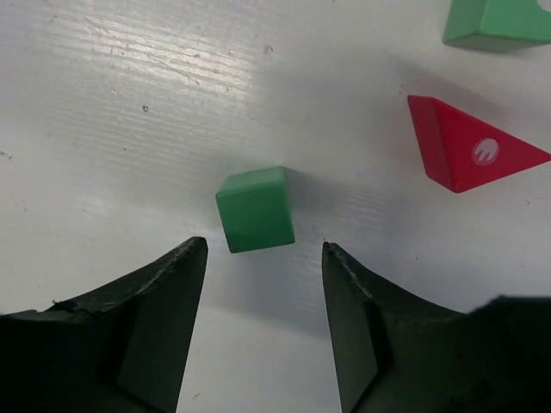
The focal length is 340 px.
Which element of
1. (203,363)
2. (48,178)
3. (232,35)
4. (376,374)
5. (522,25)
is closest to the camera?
(376,374)

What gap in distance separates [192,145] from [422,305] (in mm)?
127

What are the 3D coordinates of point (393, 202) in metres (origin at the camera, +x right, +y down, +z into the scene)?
(0.061, -0.004, 0.173)

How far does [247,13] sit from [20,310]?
0.209 metres

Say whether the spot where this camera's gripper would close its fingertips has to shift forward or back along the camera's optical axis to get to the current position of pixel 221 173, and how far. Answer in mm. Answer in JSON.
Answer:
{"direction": "forward", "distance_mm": 21}

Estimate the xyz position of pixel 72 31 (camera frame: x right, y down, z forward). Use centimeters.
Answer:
(-9.1, -8.0, 15.0)

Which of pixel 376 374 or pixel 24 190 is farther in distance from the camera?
pixel 24 190

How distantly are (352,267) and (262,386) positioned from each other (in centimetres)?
14.6

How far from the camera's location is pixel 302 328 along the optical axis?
0.654ft

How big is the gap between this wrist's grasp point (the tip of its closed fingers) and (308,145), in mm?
55

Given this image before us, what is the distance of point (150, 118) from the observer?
16.2 centimetres

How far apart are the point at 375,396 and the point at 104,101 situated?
0.535 feet

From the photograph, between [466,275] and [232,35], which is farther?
[466,275]

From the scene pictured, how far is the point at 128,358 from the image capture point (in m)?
0.075

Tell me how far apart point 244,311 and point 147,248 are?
65 millimetres

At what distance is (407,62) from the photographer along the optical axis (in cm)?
15.2

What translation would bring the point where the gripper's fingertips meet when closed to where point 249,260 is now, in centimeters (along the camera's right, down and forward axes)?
(-0.8, 1.1, 3.6)

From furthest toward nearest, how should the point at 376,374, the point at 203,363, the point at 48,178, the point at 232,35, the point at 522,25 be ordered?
the point at 203,363 > the point at 48,178 > the point at 232,35 > the point at 522,25 > the point at 376,374

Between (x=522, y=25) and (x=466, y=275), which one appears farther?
(x=466, y=275)

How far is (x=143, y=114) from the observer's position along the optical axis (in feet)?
0.530

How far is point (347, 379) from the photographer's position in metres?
0.096

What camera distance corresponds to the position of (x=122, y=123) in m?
0.163

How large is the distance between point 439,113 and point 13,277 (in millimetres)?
236

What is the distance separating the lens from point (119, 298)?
8.1cm

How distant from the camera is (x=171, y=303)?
10.5 cm

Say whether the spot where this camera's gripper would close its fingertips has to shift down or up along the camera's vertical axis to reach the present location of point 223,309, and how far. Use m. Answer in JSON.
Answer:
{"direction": "down", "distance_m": 0.041}

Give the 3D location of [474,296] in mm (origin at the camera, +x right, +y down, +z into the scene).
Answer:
(113, 49, 190)
